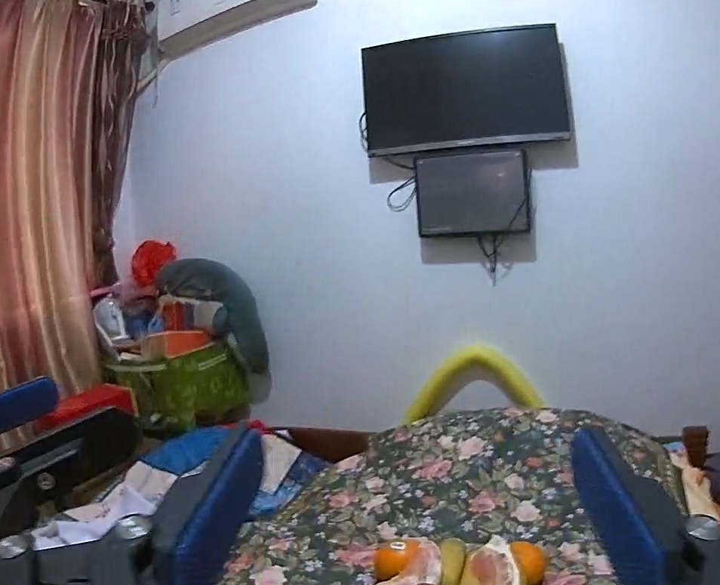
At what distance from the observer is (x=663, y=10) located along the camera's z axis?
1226mm

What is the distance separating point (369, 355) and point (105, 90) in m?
1.821

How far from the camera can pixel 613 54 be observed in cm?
133.8

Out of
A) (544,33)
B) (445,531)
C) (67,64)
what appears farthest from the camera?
(67,64)

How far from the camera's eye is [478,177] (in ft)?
4.967

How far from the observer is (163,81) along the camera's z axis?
6.880 feet

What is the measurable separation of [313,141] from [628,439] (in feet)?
5.104

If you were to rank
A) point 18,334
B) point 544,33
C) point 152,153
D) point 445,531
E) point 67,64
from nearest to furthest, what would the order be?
point 445,531 → point 544,33 → point 18,334 → point 67,64 → point 152,153

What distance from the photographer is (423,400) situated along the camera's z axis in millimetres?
1724

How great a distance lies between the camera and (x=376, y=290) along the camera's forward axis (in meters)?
1.786

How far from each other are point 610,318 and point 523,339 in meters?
0.330

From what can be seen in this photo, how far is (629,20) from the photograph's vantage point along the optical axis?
4.232 ft

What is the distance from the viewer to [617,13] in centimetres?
130.3

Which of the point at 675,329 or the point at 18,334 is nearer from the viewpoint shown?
the point at 675,329

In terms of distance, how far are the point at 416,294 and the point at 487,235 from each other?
1.135 feet

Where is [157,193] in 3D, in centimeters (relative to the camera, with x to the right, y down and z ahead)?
(-102.6, -49.8, 216.2)

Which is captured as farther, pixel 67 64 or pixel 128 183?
pixel 128 183

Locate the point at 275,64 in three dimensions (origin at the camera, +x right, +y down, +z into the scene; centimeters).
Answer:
(-38.6, -98.7, 184.2)

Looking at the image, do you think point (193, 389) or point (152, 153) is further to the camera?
point (152, 153)

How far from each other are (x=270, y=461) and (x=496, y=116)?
1293mm

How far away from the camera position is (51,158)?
5.452ft

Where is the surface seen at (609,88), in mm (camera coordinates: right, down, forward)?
(855, -737, 1366)

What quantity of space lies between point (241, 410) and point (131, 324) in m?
0.643
